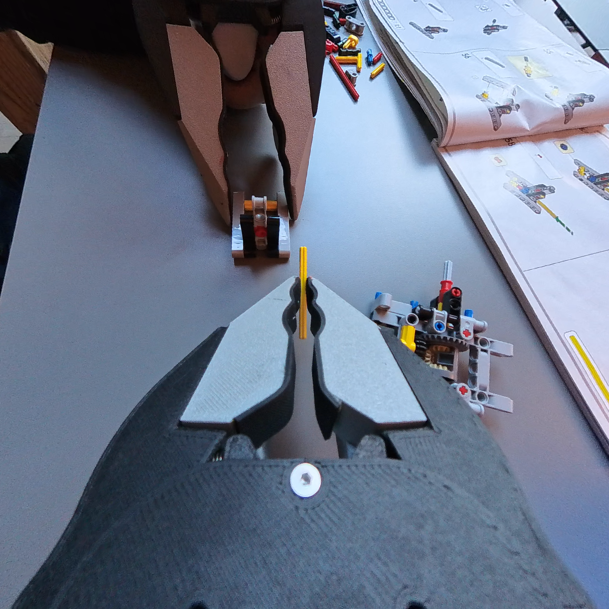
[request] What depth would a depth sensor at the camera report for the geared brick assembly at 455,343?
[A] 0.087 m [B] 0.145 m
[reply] B
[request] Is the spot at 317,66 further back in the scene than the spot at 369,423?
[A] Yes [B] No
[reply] A
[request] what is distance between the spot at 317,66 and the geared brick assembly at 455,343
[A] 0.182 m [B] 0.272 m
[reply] A
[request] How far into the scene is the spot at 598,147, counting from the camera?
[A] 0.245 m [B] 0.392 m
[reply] A
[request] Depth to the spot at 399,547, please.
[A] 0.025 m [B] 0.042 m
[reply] B
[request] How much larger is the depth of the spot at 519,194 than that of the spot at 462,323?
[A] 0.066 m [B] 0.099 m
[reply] A
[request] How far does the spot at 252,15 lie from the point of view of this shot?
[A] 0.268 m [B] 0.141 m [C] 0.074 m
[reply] B
